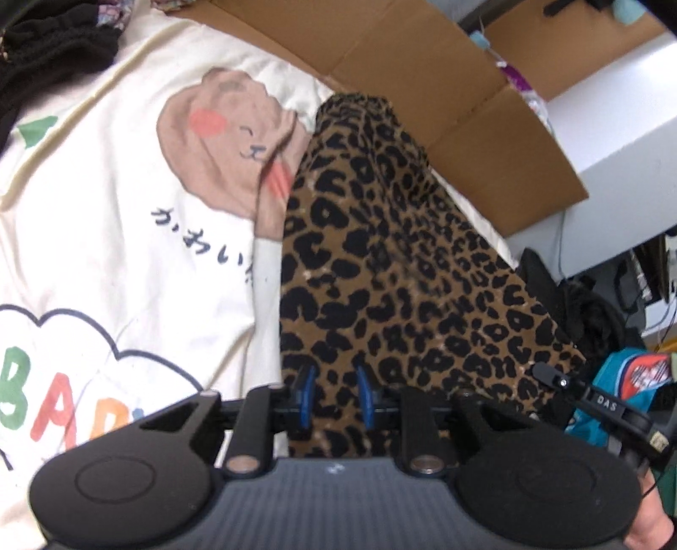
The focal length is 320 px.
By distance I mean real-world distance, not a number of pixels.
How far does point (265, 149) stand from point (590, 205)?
1.741 ft

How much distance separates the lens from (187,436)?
0.066m

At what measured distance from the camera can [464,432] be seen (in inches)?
2.95

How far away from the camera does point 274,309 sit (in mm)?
213

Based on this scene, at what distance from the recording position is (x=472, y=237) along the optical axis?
35.4 cm

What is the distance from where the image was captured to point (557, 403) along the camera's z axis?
0.399 m

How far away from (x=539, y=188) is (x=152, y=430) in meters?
0.528

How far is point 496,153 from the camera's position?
0.422 metres

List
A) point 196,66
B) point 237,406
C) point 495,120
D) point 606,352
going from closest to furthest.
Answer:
point 237,406, point 196,66, point 495,120, point 606,352

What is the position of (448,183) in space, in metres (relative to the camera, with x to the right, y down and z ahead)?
(0.182, -0.193, 0.471)

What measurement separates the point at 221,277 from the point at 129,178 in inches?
3.99

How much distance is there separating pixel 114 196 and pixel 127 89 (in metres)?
0.124

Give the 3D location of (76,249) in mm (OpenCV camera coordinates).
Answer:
(-158, -31, 140)

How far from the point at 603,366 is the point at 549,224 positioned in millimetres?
293

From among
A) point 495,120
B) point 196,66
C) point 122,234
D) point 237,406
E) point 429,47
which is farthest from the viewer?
point 495,120

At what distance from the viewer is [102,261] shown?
14.8 cm

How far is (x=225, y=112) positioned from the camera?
0.242m

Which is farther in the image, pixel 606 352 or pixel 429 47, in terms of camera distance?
pixel 606 352

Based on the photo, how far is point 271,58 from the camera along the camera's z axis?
0.319m

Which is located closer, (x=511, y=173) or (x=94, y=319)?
(x=94, y=319)

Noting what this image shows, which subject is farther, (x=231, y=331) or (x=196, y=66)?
(x=196, y=66)

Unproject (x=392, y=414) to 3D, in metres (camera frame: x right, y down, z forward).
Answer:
(0.018, 0.037, 0.097)

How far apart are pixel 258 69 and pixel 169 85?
0.128 metres
